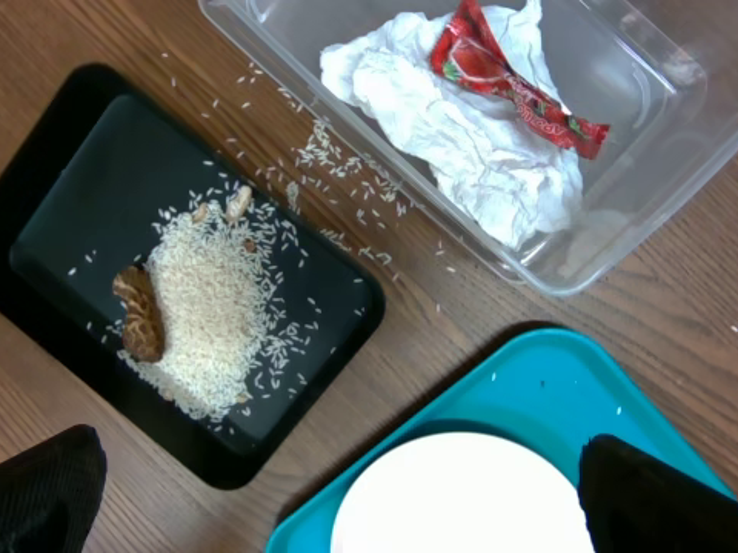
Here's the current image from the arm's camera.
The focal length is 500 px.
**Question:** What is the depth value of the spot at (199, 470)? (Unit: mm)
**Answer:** 365 millimetres

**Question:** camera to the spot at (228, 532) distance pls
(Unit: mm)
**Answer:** 379 millimetres

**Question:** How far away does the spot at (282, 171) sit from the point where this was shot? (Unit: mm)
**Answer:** 364 millimetres

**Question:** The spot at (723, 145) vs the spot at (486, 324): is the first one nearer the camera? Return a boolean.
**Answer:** True

